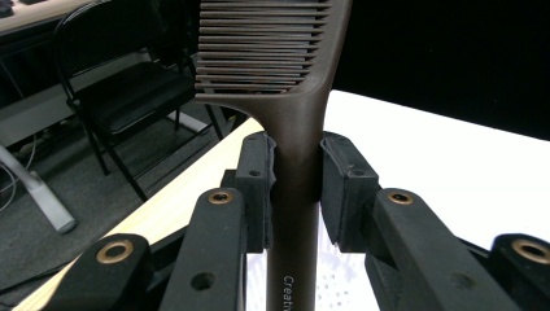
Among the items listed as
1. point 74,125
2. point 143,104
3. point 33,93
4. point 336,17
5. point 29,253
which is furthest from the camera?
point 74,125

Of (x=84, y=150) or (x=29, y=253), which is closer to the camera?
(x=29, y=253)

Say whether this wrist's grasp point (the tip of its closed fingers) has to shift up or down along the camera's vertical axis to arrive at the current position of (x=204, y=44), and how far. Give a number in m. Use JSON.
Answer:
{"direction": "up", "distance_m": 0.041}

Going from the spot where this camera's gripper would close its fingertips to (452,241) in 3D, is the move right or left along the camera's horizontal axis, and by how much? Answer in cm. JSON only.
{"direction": "right", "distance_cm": 2.7}

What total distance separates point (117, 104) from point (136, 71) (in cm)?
25.2

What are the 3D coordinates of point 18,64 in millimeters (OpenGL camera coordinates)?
(-1150, 411, -1254)

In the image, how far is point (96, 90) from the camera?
1090mm

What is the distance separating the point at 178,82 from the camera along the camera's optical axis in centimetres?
110.0

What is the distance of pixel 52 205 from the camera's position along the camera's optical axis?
123.0 cm

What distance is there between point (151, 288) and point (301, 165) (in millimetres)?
59

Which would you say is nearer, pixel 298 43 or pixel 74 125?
pixel 298 43

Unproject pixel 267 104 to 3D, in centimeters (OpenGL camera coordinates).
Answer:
(-0.3, 1.8, -9.7)

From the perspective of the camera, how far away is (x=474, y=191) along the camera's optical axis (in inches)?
12.58

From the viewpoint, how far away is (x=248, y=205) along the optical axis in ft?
0.263

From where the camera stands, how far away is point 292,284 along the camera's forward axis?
107mm

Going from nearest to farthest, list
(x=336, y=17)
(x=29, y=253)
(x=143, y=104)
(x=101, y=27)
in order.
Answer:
(x=336, y=17)
(x=101, y=27)
(x=143, y=104)
(x=29, y=253)

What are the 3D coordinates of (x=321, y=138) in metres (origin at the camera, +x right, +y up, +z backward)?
(0.017, 0.006, -0.102)

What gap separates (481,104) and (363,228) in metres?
0.711

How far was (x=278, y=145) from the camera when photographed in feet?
0.325

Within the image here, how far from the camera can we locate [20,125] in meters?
1.213

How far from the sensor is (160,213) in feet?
1.209

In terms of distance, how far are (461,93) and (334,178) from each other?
70.5cm

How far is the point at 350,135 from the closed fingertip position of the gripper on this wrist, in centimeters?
31.8

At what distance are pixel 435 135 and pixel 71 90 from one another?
3.217 ft

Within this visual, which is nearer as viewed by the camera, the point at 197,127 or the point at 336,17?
the point at 336,17

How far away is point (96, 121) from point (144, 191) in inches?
17.15

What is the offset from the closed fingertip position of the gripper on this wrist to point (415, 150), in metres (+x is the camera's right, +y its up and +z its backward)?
(0.178, 0.008, -0.264)
